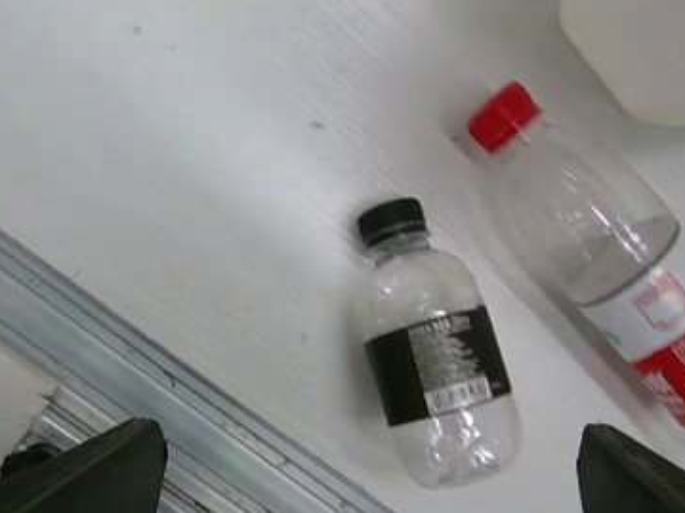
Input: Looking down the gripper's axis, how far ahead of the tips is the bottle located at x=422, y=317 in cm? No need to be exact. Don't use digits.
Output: fourteen centimetres
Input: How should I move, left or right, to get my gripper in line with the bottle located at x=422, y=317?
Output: right
